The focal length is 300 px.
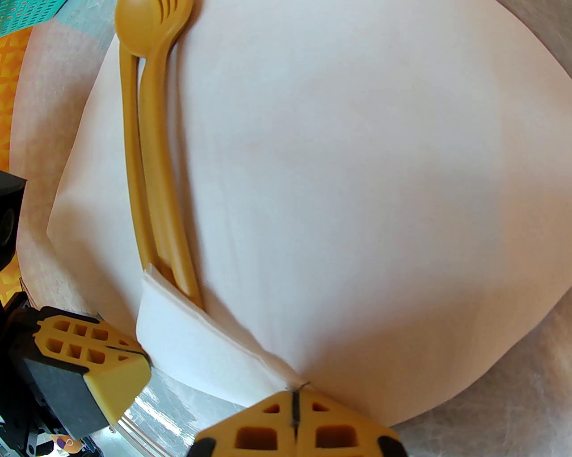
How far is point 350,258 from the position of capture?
2.77 inches

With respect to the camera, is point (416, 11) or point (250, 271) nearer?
point (416, 11)

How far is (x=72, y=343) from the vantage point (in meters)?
0.11

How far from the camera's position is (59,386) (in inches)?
3.52

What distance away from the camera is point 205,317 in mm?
94

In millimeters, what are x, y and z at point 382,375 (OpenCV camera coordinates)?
(25, 36, 74)

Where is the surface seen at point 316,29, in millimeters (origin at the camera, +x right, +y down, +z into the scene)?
(7, -55, 60)

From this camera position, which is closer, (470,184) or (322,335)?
(470,184)

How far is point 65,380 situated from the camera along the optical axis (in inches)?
3.57

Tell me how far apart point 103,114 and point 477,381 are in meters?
0.18

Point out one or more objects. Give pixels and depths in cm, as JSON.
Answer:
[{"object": "utensils", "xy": [152, 178], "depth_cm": 8.6}, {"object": "napkin", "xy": [357, 178], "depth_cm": 6.5}]

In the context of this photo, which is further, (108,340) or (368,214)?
(108,340)

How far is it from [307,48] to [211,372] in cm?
10.9

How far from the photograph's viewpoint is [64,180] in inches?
5.88

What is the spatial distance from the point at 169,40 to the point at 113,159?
0.06 metres

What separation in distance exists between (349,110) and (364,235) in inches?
1.15

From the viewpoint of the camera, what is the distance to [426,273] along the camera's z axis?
63 millimetres

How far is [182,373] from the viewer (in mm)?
113
